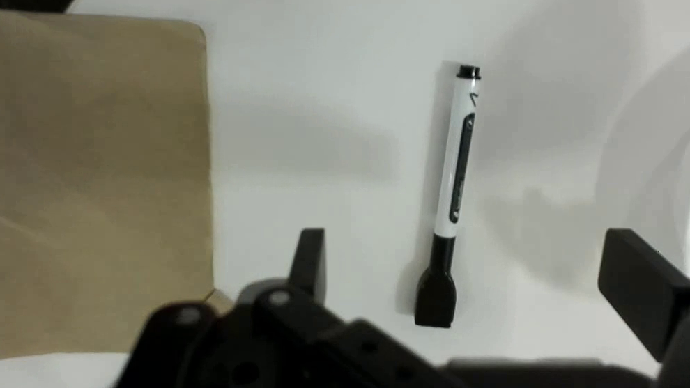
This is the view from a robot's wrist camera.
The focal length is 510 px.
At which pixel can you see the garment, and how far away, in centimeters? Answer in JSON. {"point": null, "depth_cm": null}
